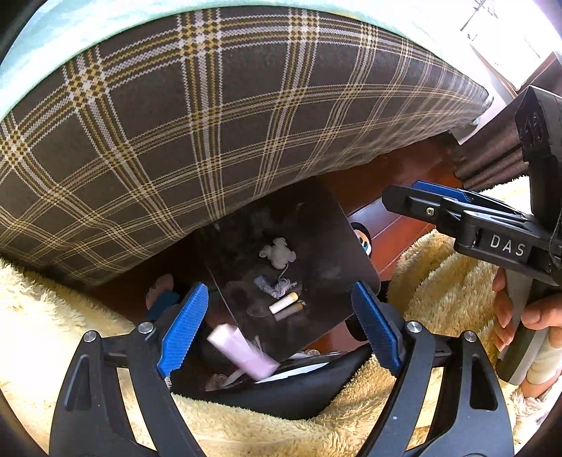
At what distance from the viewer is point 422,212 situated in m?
0.119

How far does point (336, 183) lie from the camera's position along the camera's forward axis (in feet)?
1.872

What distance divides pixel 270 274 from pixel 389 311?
35.3 cm

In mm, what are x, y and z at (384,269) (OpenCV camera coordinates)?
(304, 127, 579)

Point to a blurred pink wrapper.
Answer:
[243,351]

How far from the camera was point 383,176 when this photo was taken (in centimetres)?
65.8

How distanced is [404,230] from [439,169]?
53.2 centimetres

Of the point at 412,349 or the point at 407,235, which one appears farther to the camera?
the point at 407,235

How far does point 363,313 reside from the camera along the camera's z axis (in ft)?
0.289

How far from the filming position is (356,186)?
0.596 metres

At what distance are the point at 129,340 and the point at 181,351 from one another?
0.83 inches

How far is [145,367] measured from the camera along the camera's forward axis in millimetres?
44

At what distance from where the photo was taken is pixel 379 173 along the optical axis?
65.4 centimetres

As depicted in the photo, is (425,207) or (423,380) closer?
(423,380)

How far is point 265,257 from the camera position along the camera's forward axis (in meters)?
0.428

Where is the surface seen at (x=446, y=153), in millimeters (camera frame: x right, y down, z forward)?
(935, -413, 910)

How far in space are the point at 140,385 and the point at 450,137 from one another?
1.561 m

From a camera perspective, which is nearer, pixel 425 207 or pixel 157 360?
pixel 157 360
